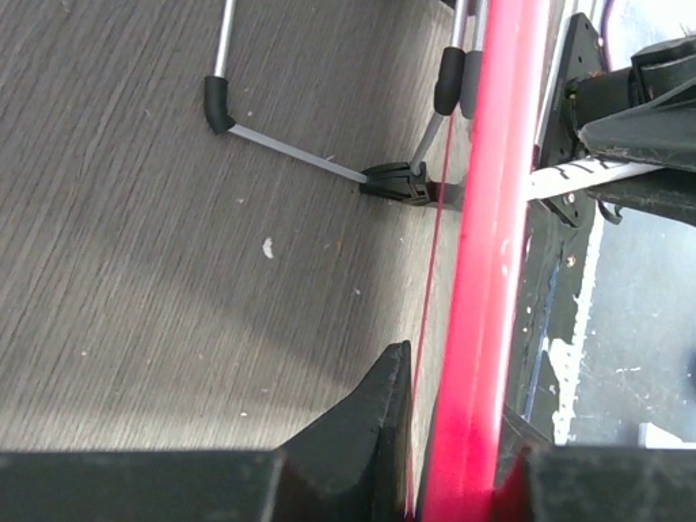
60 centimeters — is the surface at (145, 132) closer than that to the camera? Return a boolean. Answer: True
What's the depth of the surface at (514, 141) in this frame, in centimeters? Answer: 7.0
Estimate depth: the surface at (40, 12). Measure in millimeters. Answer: 248
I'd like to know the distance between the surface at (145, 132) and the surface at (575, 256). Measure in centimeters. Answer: 37.9
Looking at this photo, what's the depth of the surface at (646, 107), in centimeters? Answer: 19.9
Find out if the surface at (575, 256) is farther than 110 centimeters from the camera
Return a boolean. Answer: False
